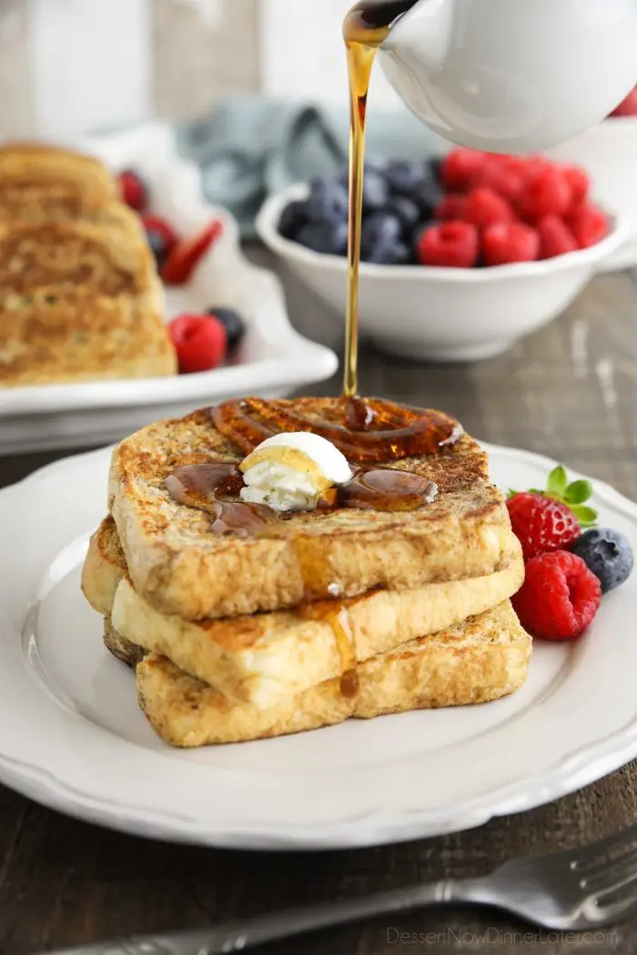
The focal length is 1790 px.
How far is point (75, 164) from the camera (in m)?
0.89
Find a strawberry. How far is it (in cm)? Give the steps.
Position in the image: (551, 514)
Edge pixels: (518, 537), (591, 486)
Size in pixels = √((591 − 518)² + (537 − 486)²) = 89 px
Real size ≈ 2.8 cm
Depth = focal length × real size / size in pixels = 1790 × 2.8 / 89 = 56.3 cm
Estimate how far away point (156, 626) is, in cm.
48.8
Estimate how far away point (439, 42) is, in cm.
53.4
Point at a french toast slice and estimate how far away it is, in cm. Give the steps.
Position in the image: (285, 633)
Edge pixels: (97, 610), (518, 588)
Size in pixels = √((518 − 97)² + (610 − 588)²) = 422 px
Real size ≈ 11.4 cm
Depth = focal length × real size / size in pixels = 1790 × 11.4 / 422 = 48.4 cm
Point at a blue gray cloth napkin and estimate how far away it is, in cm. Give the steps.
Position in the image: (285, 148)
Edge pixels: (184, 154), (426, 129)
Size in pixels = √((426 − 184)² + (154 − 129)²) = 243 px
Real size ≈ 13.4 cm
Depth = focal length × real size / size in pixels = 1790 × 13.4 / 243 = 98.7 cm
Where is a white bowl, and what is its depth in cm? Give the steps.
Position in the image: (443, 294)
Edge pixels: (263, 240), (570, 303)
Size in pixels = √((570 − 263)² + (303 − 240)²) = 313 px
Real size ≈ 13.0 cm
Depth = focal length × real size / size in pixels = 1790 × 13.0 / 313 = 74.3 cm
